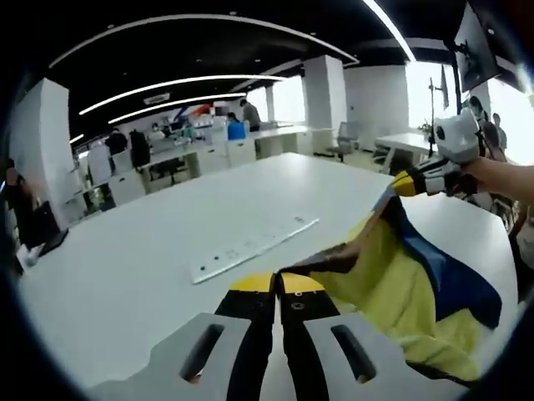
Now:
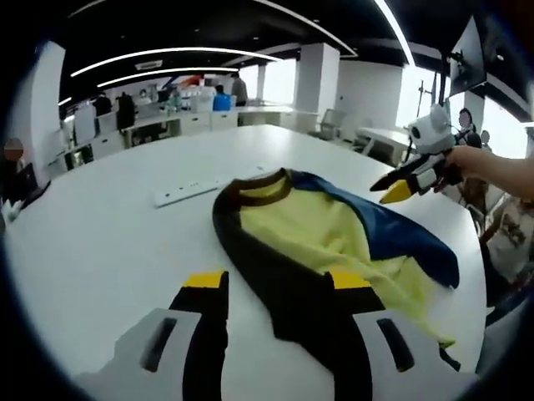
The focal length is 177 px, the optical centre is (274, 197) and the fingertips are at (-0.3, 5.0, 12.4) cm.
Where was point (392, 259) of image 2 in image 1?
[451, 317]
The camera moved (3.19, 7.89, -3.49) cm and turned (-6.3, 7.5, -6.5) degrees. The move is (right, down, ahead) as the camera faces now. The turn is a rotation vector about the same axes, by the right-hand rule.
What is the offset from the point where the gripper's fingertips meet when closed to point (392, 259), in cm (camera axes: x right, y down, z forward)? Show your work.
In image 1: (451, 317)
Lens distortion: too large to triangulate
Estimated depth ≈ 19.2 cm
Right of the camera ≈ 16.1 cm
Down from the camera ≈ 8.5 cm
From the fingertips = (right, down, depth) − fingertips = (16.1, 8.5, 19.2) − (-0.3, 5.0, 12.4) = (16.4, 3.5, 6.8) cm
Between the fingers? no
